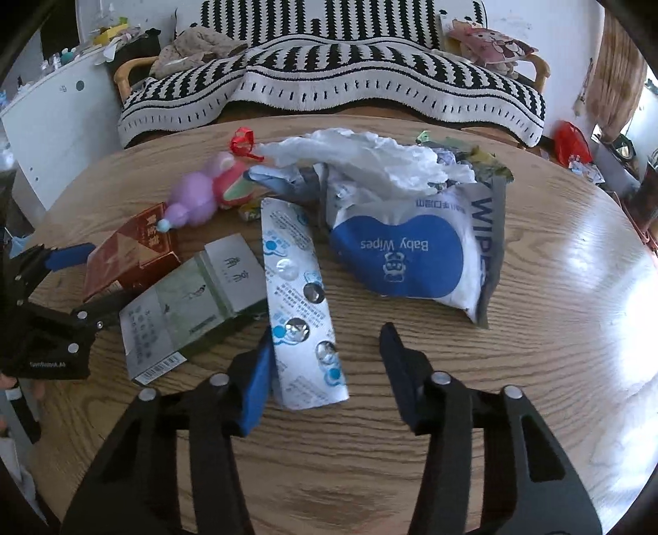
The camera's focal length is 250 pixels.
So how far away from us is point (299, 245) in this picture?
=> 138 mm
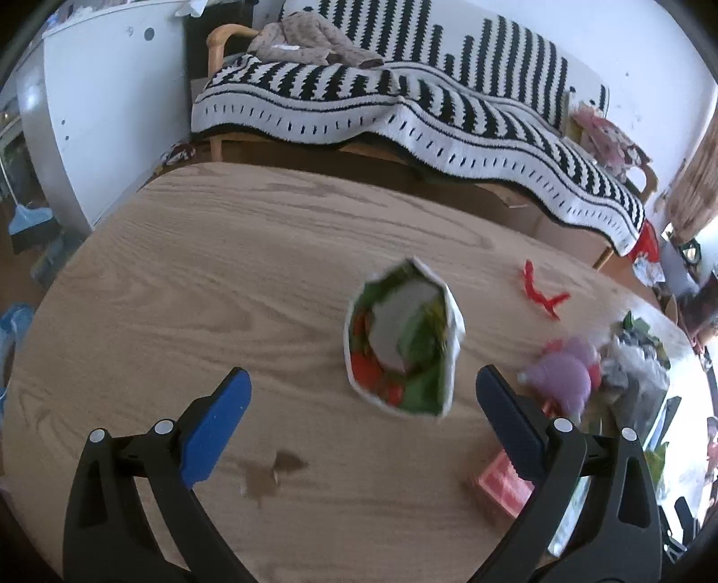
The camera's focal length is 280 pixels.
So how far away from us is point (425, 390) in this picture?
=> 145 mm
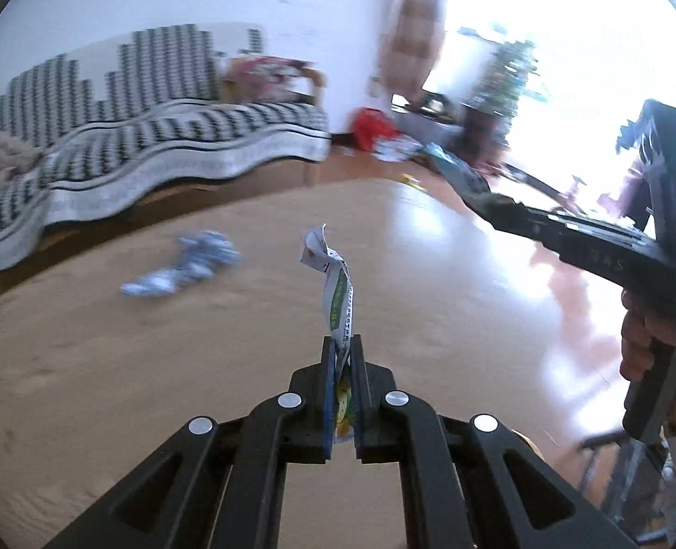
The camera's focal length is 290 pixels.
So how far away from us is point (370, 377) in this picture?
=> 93 mm
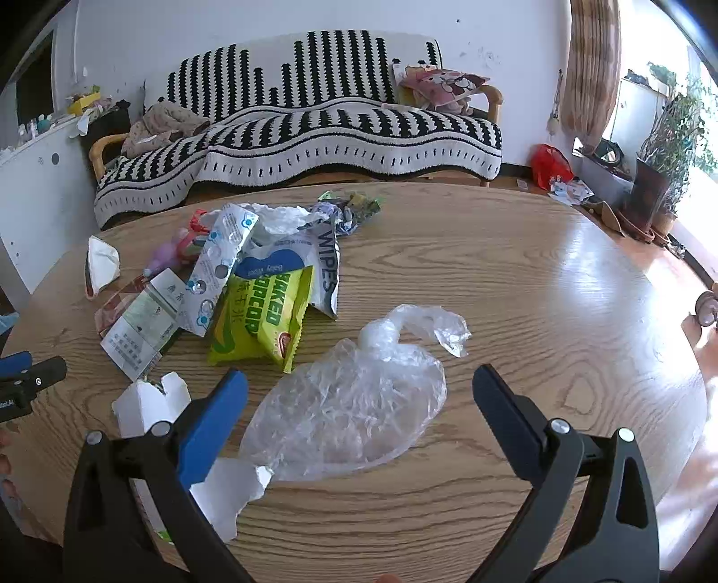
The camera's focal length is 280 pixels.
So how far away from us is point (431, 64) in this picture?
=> 1039 mm
